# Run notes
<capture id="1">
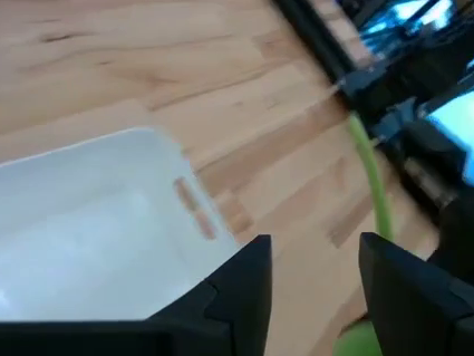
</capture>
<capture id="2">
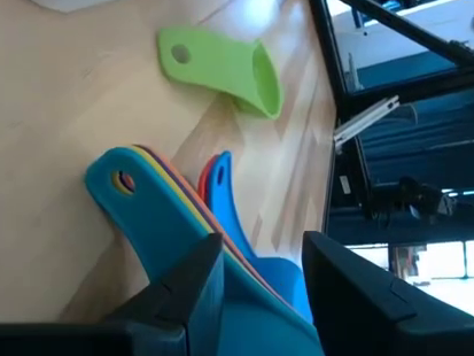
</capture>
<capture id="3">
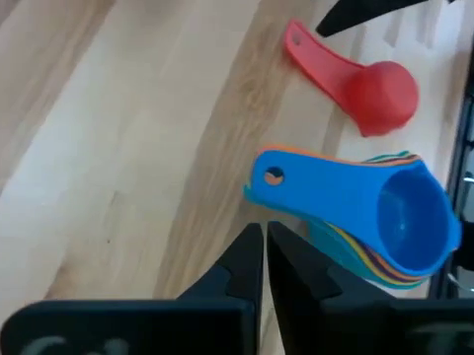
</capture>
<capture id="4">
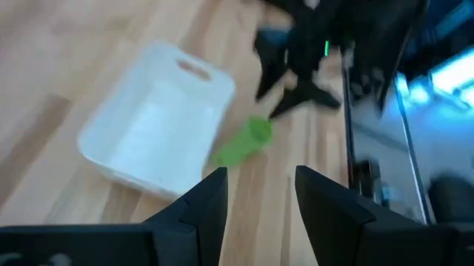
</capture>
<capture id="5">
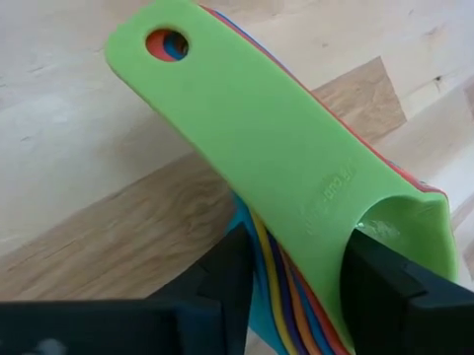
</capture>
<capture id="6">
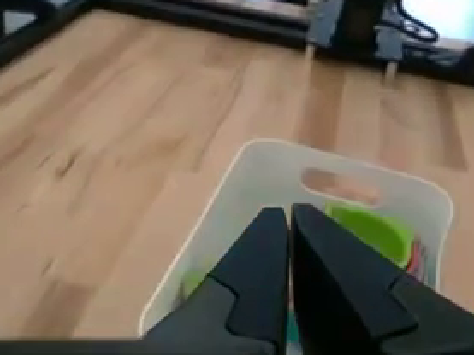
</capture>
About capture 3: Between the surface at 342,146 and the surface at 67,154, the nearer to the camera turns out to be the surface at 67,154.
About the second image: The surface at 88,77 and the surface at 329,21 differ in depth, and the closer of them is the surface at 88,77.
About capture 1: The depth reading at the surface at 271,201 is forty-three centimetres.
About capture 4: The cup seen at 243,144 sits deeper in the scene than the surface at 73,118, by eight centimetres.
